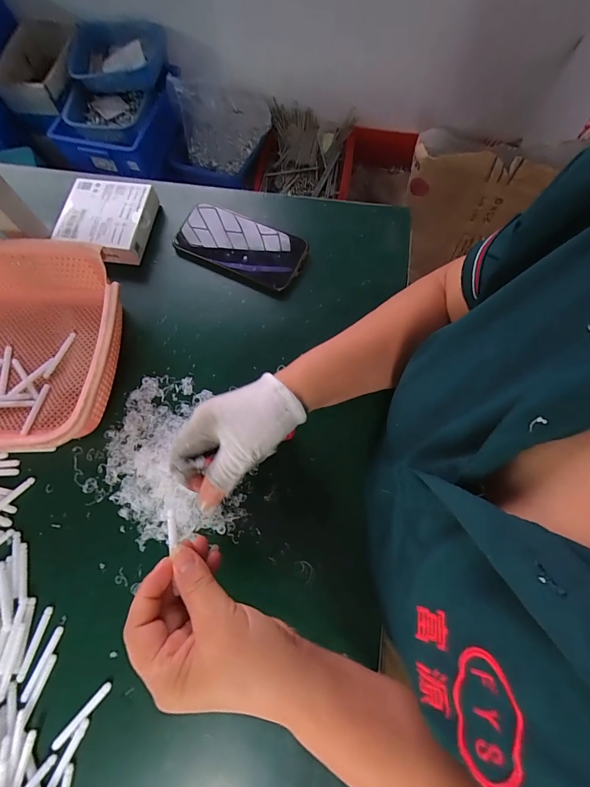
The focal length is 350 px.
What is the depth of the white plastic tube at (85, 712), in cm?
30.5
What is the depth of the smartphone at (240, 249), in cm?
43.6
